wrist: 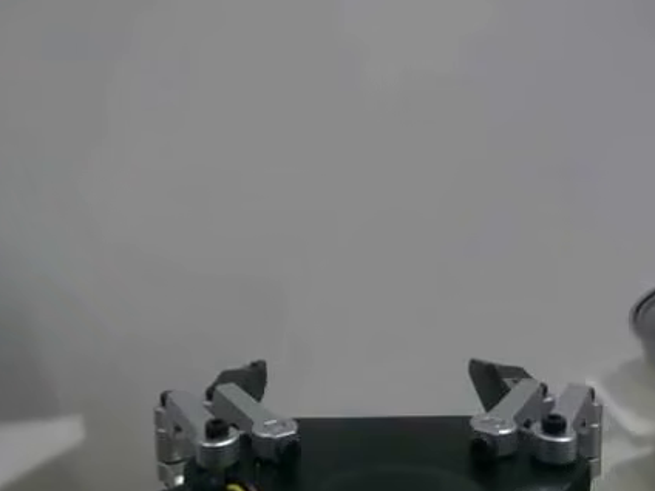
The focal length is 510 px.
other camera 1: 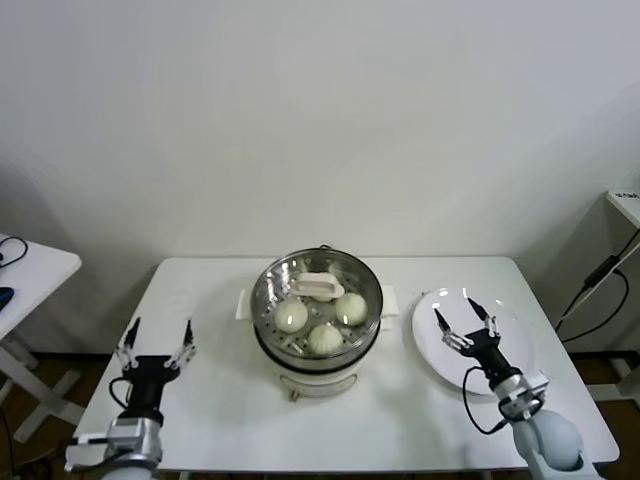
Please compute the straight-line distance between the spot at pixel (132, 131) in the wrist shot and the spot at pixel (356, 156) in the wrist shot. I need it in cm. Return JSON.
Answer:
{"answer_cm": 29.2}
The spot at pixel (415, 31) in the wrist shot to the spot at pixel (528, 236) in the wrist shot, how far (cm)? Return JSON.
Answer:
{"answer_cm": 27.7}
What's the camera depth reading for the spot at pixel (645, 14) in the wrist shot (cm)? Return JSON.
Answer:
{"answer_cm": 55.2}
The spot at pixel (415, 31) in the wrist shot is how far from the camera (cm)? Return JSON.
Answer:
{"answer_cm": 59.3}
